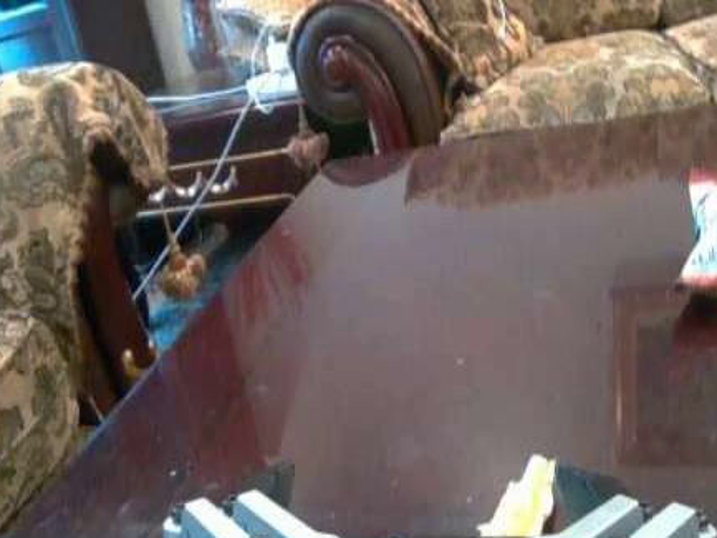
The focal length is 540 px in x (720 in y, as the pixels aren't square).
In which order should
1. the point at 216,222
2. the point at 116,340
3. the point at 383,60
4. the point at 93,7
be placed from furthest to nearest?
the point at 93,7
the point at 216,222
the point at 383,60
the point at 116,340

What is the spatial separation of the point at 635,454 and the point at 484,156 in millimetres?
471

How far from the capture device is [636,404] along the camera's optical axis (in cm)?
27.8

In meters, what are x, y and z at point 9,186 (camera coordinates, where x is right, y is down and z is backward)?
(-0.527, -0.093, -0.851)

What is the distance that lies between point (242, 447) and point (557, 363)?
198 mm

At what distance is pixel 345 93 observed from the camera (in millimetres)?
1225

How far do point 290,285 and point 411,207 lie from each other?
6.62 inches

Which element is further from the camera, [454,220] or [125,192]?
[125,192]

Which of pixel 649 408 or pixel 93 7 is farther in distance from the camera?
pixel 93 7

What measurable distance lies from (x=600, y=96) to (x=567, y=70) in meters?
0.121

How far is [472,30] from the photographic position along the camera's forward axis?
1.257 metres

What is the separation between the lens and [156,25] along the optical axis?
2.377m

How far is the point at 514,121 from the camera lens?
1.094 m

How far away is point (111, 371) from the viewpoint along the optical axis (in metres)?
0.938

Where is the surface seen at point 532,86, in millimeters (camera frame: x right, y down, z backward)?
(371, -290, -1135)

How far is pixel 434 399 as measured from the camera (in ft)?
1.068

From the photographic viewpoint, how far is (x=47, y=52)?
207.2cm
